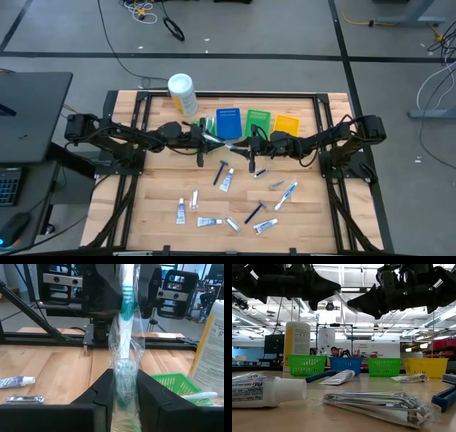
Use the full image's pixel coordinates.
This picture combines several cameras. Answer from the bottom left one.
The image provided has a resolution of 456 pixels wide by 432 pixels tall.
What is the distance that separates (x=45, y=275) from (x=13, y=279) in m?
5.461

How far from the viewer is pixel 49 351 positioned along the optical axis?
50.7 centimetres

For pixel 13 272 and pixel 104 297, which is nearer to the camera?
pixel 104 297

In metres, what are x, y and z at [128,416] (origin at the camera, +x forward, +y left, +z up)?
(0.093, -0.010, -0.043)

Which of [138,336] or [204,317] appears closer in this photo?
[138,336]

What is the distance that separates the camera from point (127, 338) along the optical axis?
111mm

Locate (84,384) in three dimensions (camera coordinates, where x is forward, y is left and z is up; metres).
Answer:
(0.372, 0.067, -0.090)

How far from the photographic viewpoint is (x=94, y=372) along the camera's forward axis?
1.371ft

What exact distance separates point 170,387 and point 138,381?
11.82 inches

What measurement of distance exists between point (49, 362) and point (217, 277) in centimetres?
434.9

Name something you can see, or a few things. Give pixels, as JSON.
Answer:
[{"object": "clear wrapper", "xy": [124, 334]}]

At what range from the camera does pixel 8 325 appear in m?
2.696

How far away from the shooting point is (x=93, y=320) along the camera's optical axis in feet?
1.743

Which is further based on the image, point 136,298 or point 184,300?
point 184,300

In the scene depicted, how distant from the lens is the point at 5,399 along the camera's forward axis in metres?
0.312

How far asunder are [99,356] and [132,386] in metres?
0.409

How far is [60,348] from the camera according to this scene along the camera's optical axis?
530mm

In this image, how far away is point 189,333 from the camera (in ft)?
9.859
